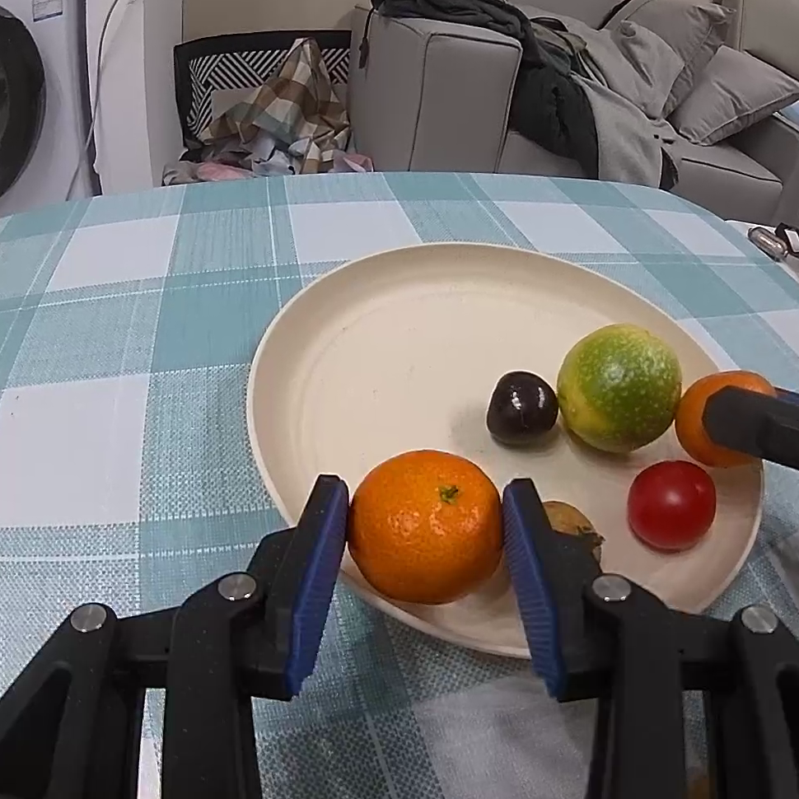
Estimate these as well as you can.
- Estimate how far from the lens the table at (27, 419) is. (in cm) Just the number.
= 16.2
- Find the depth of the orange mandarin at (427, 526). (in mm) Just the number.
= 111
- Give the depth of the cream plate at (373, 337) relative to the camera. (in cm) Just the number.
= 21.4
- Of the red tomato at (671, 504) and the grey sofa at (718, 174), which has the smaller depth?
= red tomato
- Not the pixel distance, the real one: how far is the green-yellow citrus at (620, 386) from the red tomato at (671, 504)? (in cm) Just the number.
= 4.4
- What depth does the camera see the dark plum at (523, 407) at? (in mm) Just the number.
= 174
